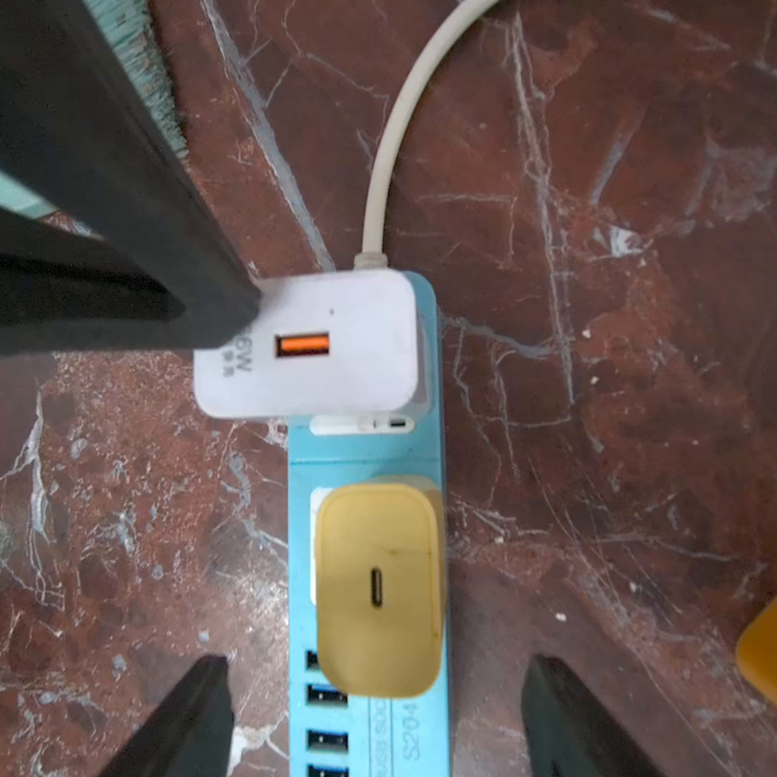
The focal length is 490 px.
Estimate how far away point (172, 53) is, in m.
0.21
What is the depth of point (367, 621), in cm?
10.7
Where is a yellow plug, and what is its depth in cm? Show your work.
Location: (380, 523)
Edge pixels: (315, 590), (445, 586)
Span in pixels = √((445 - 315)² + (590 - 586)²) = 130 px
Actual span ≈ 2.9 cm
Distance = focal length · actual span / span in pixels = 490 · 2.9 / 130 = 10.9 cm
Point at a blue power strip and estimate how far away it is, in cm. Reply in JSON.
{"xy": [370, 749], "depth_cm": 14.5}
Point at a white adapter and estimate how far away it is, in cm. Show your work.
Location: (327, 351)
Edge pixels: (303, 276), (308, 415)
Span in pixels = √((308 - 303)² + (415 - 276)²) = 139 px
Actual span ≈ 2.8 cm
Distance = focal length · actual span / span in pixels = 490 · 2.8 / 139 = 9.9 cm
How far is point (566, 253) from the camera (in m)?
0.18
